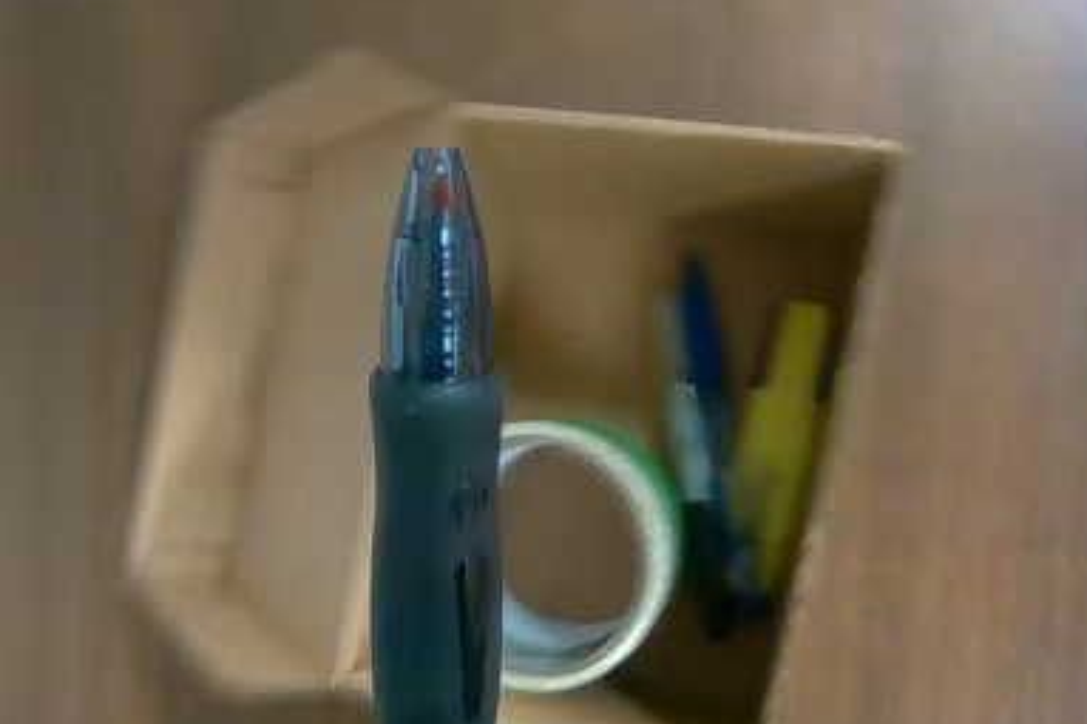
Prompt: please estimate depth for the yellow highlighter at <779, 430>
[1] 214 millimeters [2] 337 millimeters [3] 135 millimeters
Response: [2]

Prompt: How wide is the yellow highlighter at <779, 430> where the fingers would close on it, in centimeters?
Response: 2.6 centimeters

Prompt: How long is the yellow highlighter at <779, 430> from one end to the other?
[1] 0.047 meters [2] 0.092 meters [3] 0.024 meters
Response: [2]

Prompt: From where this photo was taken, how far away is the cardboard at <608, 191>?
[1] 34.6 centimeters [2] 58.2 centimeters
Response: [1]

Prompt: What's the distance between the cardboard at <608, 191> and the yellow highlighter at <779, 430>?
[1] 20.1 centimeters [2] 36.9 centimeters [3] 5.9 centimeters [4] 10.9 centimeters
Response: [4]

